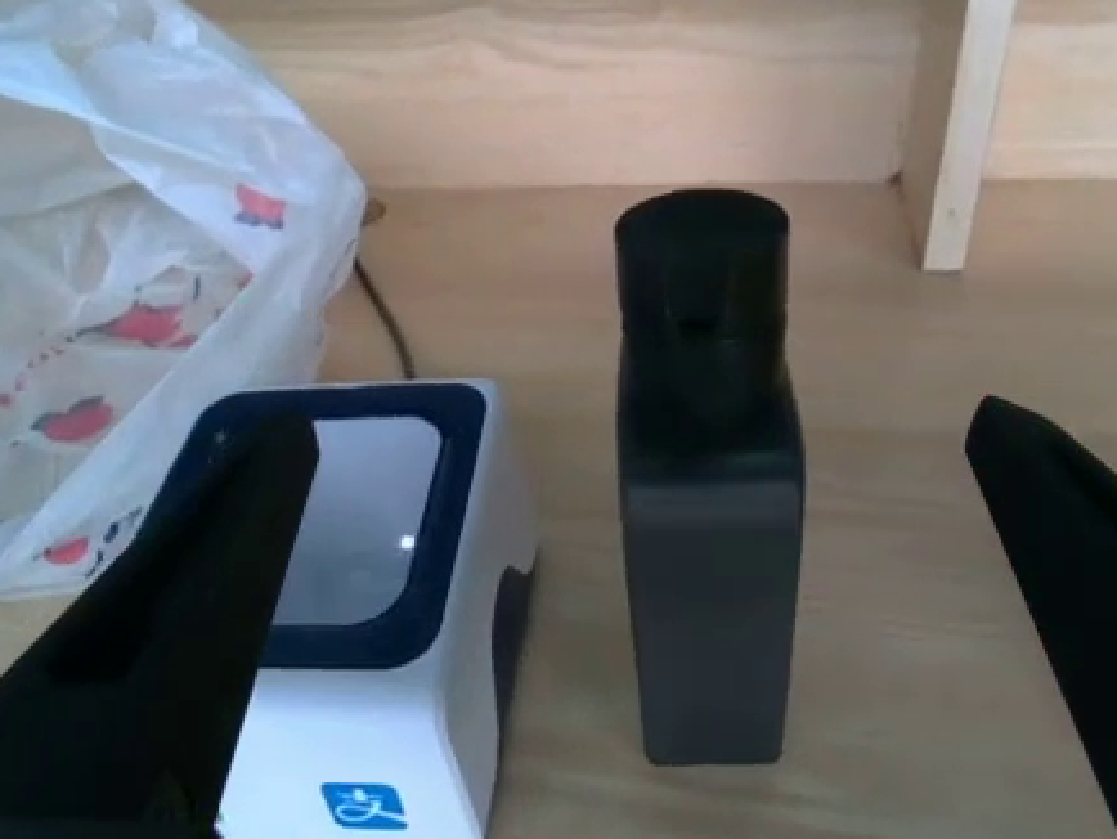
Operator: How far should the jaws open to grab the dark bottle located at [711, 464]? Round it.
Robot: 3 centimetres.
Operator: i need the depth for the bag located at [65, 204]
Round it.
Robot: 46 centimetres.
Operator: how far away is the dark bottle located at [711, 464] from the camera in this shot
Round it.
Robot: 15 centimetres.
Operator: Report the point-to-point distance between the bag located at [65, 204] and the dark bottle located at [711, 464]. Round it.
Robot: 46 centimetres.
